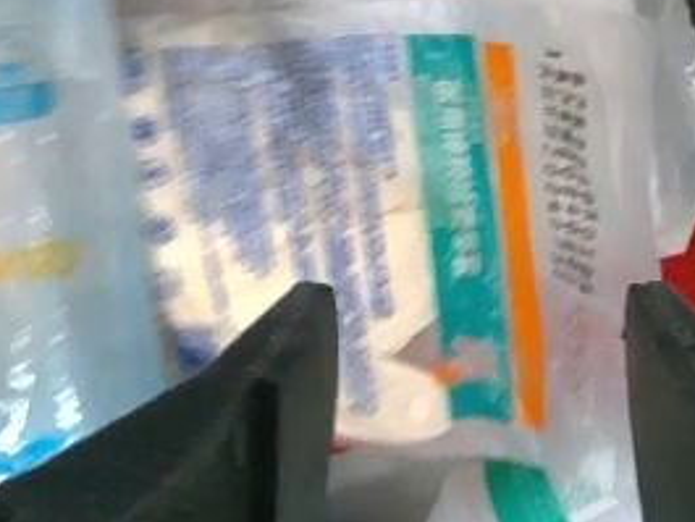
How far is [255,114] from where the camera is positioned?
8.37 inches

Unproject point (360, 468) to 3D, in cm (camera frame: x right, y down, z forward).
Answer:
(0.4, 4.9, 27.5)

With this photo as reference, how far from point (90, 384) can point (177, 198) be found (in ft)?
0.127

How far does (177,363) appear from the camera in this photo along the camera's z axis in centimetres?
23.6

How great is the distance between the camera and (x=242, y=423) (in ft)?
0.324

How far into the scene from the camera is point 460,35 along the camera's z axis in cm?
19.9

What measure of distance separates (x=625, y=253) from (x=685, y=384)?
10.2cm

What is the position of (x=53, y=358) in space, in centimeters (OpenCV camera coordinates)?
(-5.4, 1.8, 22.3)

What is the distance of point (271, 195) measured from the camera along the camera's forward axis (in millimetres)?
218

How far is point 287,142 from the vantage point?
0.213 m

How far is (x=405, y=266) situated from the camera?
21.8 centimetres

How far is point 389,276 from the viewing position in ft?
0.718

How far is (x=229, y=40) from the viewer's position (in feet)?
0.688

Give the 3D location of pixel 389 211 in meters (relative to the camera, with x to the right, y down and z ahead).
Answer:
(0.008, -0.009, 0.214)

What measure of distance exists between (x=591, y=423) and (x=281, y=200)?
0.246 ft
